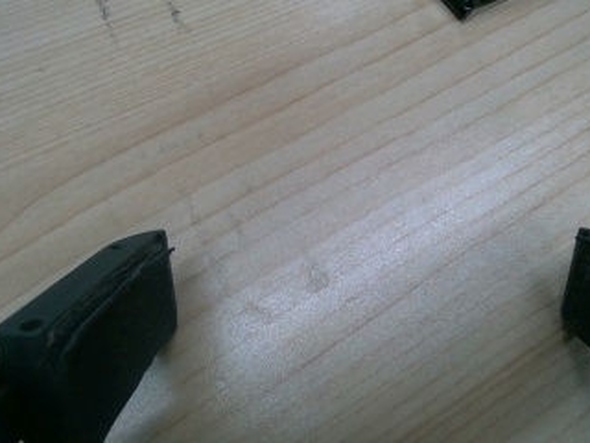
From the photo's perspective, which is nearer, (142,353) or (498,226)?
(142,353)

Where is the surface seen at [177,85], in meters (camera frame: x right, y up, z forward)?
(-0.036, 0.042, 0.126)

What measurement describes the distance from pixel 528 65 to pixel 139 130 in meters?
0.120

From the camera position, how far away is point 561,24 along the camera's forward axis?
0.405 feet

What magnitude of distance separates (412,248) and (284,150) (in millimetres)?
45

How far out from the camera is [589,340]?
0.075 m

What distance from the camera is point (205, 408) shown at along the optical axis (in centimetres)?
9.3

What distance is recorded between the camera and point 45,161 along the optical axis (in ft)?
0.395

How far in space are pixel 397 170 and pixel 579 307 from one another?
54mm

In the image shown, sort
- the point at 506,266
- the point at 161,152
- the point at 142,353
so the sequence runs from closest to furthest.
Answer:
1. the point at 142,353
2. the point at 506,266
3. the point at 161,152

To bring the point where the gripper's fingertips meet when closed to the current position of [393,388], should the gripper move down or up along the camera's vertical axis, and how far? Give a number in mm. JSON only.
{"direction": "down", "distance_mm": 31}

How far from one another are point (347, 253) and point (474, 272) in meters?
0.033

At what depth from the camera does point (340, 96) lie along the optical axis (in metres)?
0.120

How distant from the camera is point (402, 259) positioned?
0.101m

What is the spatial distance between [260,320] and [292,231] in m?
0.024

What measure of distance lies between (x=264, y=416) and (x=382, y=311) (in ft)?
0.119

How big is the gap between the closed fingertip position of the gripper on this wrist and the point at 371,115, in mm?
39

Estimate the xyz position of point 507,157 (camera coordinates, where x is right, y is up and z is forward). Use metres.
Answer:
(0.060, 0.018, 0.108)

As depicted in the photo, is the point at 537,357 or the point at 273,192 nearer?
the point at 537,357

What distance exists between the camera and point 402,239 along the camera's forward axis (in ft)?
0.337

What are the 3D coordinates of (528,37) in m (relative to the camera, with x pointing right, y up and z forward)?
(0.075, 0.059, 0.123)

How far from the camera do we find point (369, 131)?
0.377ft

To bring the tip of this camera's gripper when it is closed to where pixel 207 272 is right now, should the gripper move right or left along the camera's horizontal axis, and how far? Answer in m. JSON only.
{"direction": "left", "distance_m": 0.041}

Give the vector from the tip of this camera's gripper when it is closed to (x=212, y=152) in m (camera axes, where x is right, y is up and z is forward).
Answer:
(-0.042, 0.027, 0.004)

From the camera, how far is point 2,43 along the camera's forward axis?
138 mm

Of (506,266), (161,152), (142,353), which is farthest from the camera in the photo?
(161,152)

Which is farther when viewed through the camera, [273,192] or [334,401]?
[273,192]
